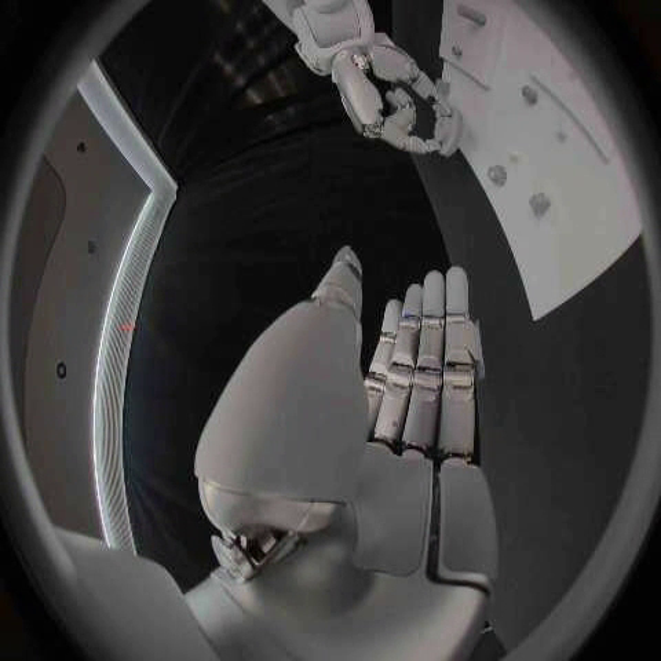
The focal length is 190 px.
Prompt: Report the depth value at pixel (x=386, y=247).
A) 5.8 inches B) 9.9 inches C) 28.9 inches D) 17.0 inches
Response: C) 28.9 inches

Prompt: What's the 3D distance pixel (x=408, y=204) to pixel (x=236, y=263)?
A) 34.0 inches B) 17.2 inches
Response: A) 34.0 inches

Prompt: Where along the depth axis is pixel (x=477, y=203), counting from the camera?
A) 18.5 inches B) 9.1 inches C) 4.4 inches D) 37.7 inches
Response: B) 9.1 inches

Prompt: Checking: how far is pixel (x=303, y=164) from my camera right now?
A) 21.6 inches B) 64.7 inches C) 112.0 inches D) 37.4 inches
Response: D) 37.4 inches

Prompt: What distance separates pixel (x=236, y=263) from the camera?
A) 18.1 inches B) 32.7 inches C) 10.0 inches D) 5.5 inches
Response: B) 32.7 inches

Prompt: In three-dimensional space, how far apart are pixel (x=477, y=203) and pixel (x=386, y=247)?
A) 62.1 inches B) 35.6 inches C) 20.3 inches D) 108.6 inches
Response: C) 20.3 inches

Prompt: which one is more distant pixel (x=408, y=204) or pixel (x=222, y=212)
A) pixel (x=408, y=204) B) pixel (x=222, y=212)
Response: B) pixel (x=222, y=212)

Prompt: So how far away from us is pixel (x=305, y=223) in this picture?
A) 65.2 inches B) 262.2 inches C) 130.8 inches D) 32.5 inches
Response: D) 32.5 inches

